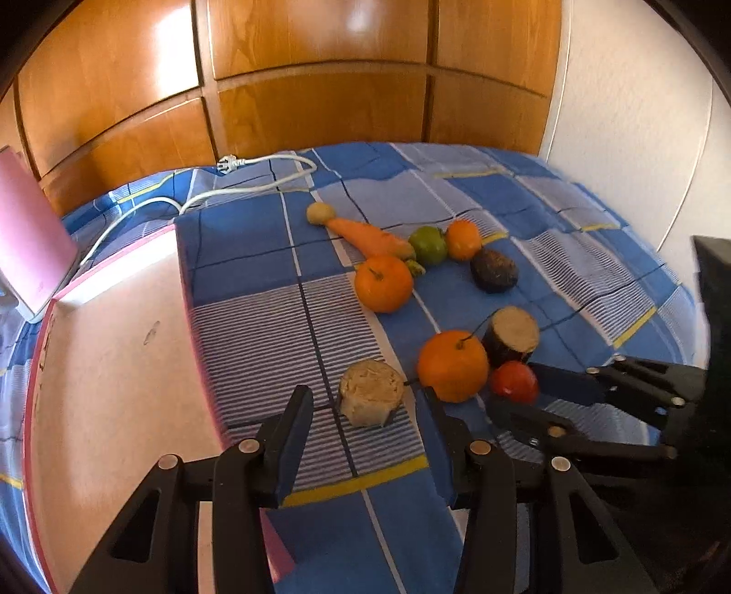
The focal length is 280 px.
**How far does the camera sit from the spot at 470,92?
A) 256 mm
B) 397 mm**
B) 397 mm

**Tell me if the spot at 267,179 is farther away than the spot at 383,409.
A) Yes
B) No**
A) Yes

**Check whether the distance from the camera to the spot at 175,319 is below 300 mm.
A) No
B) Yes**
B) Yes

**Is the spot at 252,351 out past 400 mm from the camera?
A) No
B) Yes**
A) No

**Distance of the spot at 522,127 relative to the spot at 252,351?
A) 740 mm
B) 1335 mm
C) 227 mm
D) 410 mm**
A) 740 mm

